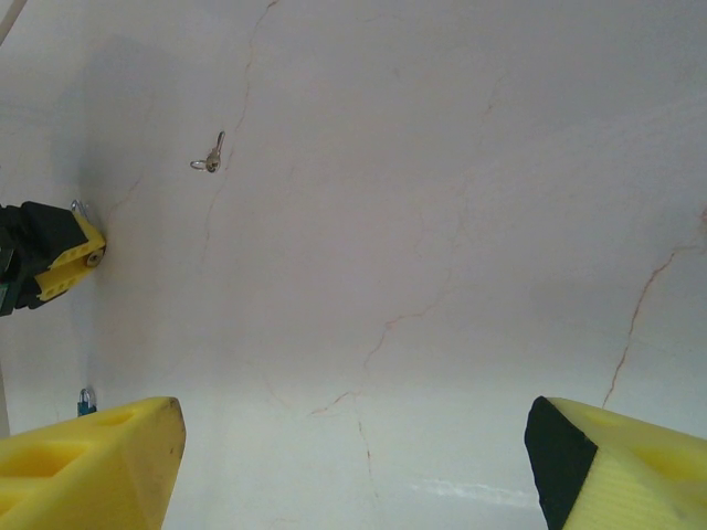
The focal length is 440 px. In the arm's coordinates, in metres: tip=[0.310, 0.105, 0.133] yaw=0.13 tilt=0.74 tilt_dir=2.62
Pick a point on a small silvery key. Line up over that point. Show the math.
Small silvery key: at (212, 162)
Going straight down, the gripper lands at: (517, 332)
Error right in the picture: about -0.216 m
Error up in the picture: about 0.097 m
Picture right, in the arm's axes = (cos(yaw), sin(yaw)) = (cos(0.13), sin(0.13)) = (0.992, 0.130)
Picture up, in the arm's axes = (-sin(yaw), cos(yaw)) = (-0.130, 0.992)
Move = error right * picture right + error up * picture up = -0.216 * (0.992, 0.130) + 0.097 * (-0.130, 0.992) = (-0.227, 0.068) m
Goal = tip + move = (0.310, 0.105) + (-0.227, 0.068) = (0.083, 0.173) m
Distance to move = sqrt((-0.227)^2 + 0.068^2) = 0.237 m
Lined up before the move (within 0.02 m)? 0.237 >= 0.02, so no
